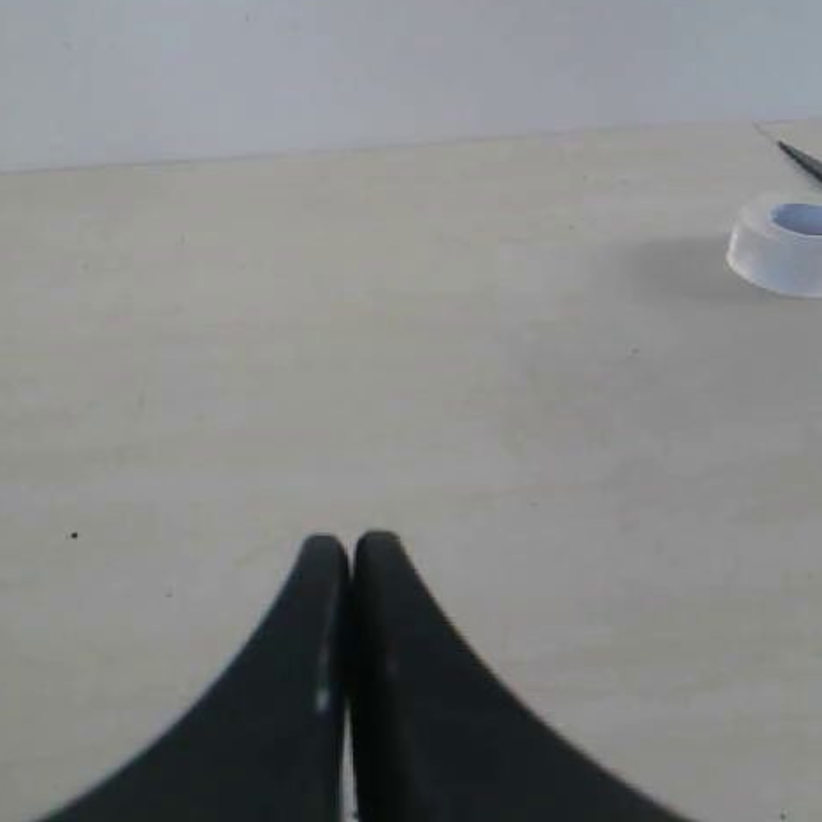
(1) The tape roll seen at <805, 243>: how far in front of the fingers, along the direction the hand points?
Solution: 360mm
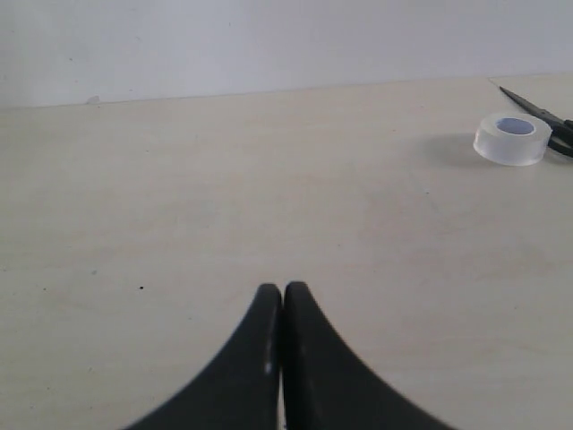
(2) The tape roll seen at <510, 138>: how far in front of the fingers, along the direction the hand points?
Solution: 361mm
